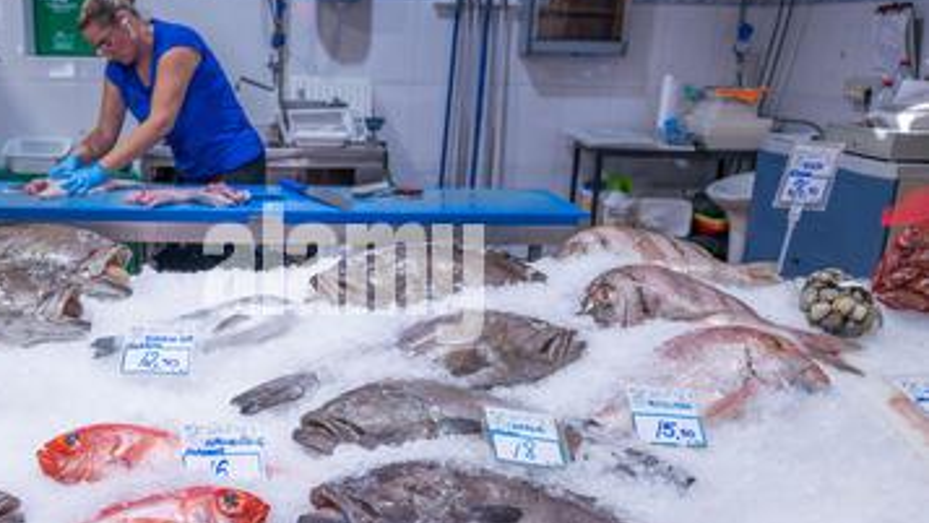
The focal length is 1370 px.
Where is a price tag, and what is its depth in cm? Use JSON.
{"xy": [225, 451], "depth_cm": 197.7}
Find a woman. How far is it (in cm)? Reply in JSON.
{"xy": [160, 100], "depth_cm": 400.7}
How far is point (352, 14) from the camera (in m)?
5.560
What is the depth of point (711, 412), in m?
2.135
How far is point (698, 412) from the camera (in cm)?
213.0
